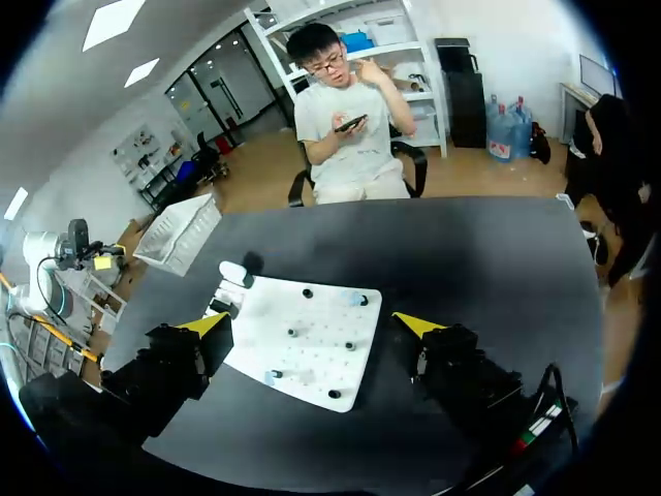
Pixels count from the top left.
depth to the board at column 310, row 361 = 24.0 cm
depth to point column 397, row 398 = 17.9 cm
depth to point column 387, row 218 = 35.5 cm
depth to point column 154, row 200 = 307.9 cm
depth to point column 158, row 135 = 325.5 cm
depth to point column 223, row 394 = 24.5 cm
